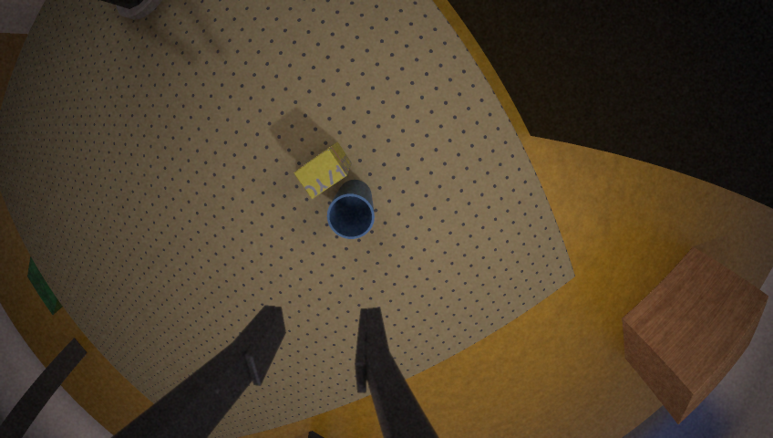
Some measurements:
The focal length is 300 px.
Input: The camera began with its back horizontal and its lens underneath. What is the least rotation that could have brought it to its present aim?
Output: 20°
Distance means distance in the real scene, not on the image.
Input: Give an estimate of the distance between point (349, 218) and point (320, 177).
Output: 7 cm
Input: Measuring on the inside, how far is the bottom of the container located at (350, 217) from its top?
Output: 7 cm
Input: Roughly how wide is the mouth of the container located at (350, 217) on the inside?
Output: 4 cm
